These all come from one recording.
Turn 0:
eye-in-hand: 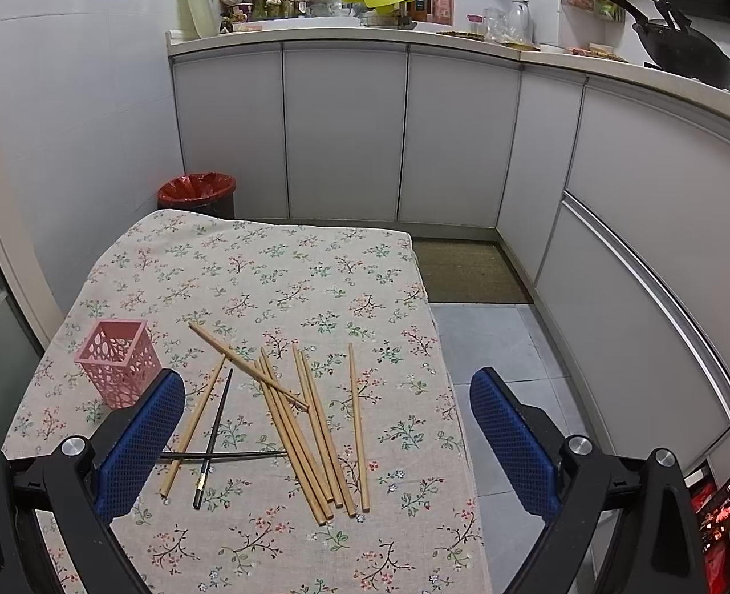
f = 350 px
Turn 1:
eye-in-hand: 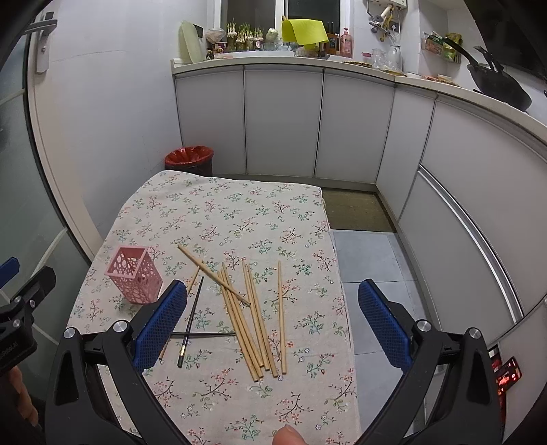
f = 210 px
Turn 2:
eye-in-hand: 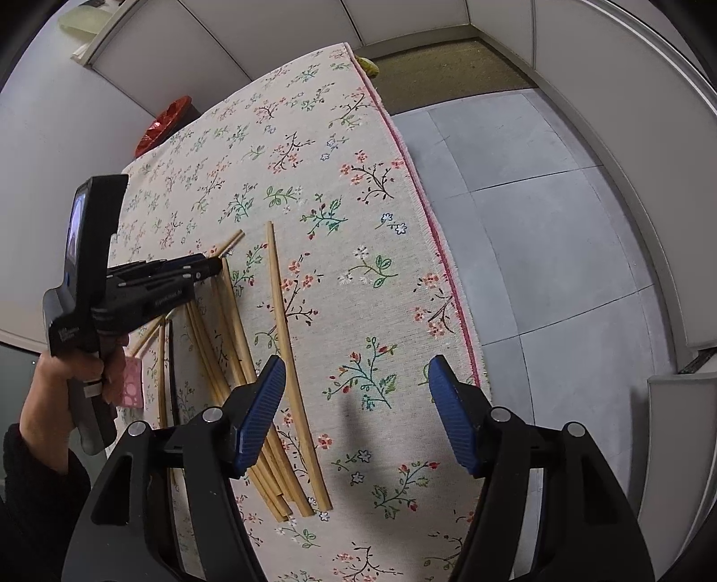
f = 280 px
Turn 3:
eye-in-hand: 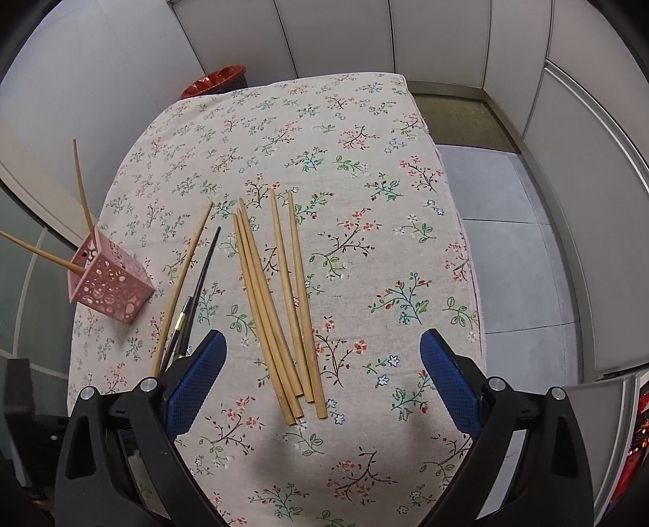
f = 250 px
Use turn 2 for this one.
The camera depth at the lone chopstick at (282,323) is 19.8 cm.
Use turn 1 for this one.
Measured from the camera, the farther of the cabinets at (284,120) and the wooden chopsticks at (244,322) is the cabinets.
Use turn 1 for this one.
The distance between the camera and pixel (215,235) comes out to 50.7 cm.
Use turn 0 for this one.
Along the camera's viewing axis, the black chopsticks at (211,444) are 34.3 cm out.
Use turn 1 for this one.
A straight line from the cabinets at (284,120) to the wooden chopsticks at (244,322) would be 98.7 cm long.
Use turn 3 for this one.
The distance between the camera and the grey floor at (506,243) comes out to 51.7 cm.
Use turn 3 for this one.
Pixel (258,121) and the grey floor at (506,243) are 62.9 cm apart.
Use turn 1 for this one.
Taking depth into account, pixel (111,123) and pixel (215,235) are 60.3 cm apart.
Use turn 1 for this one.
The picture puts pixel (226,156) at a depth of 116.3 cm.
